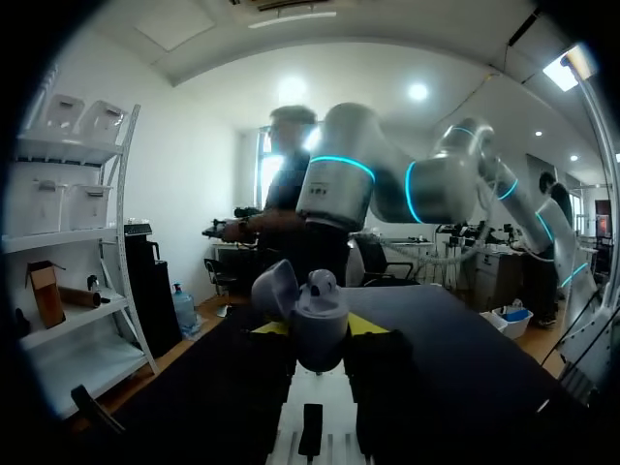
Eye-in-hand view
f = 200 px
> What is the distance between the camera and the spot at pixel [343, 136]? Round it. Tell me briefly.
The depth of the spot at pixel [343, 136] is 25 cm.
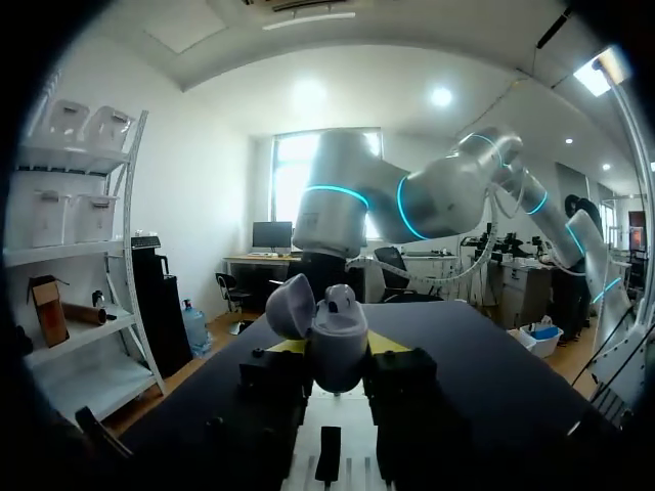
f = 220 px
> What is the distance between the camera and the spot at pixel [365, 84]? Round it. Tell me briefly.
The depth of the spot at pixel [365, 84] is 170 cm.
